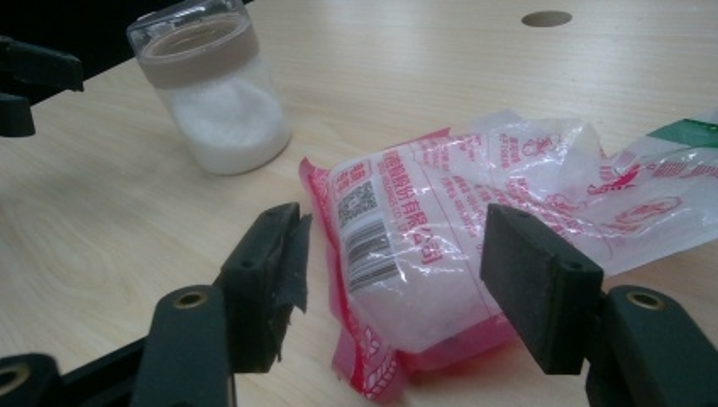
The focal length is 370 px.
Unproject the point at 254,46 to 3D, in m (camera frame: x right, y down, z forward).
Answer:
(-0.071, -0.107, 0.251)

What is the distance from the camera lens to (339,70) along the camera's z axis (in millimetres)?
399

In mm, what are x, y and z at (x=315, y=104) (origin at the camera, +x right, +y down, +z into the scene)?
(-40, -94, 350)

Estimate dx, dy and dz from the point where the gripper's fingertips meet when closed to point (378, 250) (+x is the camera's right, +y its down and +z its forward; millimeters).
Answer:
(-1, 11, 29)

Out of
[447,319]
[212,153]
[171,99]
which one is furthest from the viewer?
[212,153]

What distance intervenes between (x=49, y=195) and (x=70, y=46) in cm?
58.6

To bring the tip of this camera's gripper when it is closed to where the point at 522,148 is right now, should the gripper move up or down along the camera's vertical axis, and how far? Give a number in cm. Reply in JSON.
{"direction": "up", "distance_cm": 3.4}

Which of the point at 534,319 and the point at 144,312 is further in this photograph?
the point at 144,312

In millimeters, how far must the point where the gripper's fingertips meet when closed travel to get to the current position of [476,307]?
49

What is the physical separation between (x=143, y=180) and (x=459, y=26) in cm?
37.5

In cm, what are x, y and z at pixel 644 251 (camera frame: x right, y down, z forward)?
(10.5, 1.8, 13.4)

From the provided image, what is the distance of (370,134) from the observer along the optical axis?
295mm

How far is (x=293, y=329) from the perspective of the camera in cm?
18.1

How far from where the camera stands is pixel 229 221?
25.0 centimetres

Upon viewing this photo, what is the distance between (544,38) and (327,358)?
1.210 ft

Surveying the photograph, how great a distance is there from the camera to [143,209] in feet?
0.92

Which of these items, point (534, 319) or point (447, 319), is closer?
point (534, 319)

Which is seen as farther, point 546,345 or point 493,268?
point 493,268

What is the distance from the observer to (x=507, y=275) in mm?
84

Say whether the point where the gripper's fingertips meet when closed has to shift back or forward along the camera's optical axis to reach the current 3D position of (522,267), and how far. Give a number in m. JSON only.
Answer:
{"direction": "back", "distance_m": 0.036}

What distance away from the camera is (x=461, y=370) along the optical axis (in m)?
0.15

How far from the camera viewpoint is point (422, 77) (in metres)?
0.35

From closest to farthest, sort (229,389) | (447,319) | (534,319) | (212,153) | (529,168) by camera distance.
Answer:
1. (229,389)
2. (534,319)
3. (447,319)
4. (529,168)
5. (212,153)

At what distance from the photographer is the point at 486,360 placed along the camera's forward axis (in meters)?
0.15

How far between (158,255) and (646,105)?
350 millimetres

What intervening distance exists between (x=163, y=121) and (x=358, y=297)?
0.35 meters

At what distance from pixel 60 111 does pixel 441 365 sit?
22.35 inches
